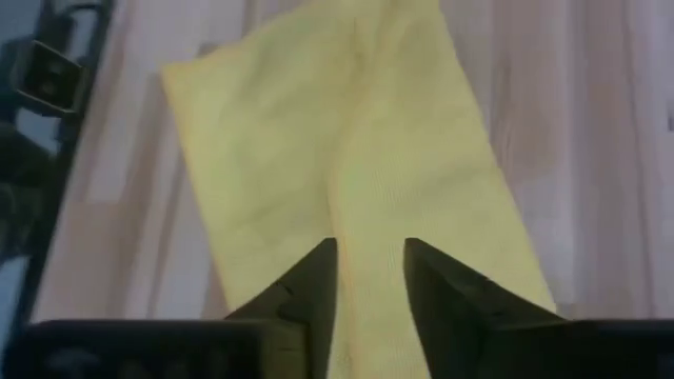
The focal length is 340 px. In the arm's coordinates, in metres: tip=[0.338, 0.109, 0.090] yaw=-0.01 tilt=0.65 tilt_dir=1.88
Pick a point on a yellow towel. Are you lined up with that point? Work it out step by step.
Yellow towel: pixel (333, 138)
Spot straight below the gripper: (394, 263)
Offset right in the image ≈ -0.038 m
Offset up in the image ≈ 0.083 m
Image right, in the arm's axes = (cos(yaw), sin(yaw)) = (cos(-0.01), sin(-0.01)) = (1.000, -0.010)
Image up, in the arm's axes = (-sin(yaw), cos(yaw)) = (0.010, 1.000)
Move = offset right · image right + offset up · image up = -0.038 · (1.000, -0.010) + 0.083 · (0.010, 1.000) = (-0.037, 0.083) m
New position = tip + move = (0.338, 0.109) + (-0.037, 0.083) = (0.301, 0.192) m
Length of the move = √((-0.037)² + 0.083²) = 0.091 m
Lined up (within 0.02 m)? 0.091 ≥ 0.02, so no
